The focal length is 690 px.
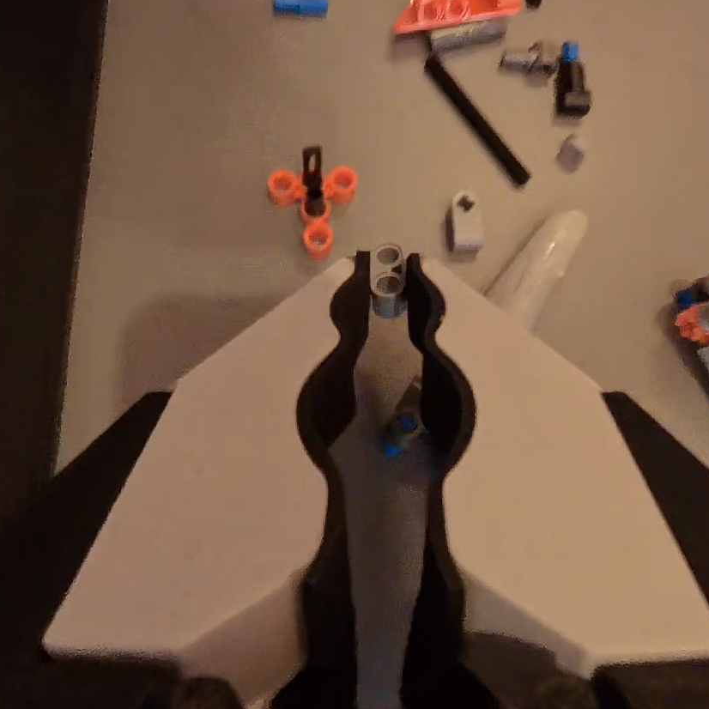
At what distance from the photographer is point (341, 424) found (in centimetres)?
11.0

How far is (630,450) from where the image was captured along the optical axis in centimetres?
8.4

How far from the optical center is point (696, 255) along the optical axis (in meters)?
0.19

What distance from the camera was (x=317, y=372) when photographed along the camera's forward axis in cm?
9.9

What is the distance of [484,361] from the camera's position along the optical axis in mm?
99

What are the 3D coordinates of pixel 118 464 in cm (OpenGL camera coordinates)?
(-2.7, -1.3, -8.5)

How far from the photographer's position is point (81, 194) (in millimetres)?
182

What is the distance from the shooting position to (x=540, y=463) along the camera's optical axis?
8.3cm

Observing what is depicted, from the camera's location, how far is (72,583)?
0.235 feet

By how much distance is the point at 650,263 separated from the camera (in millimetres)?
189
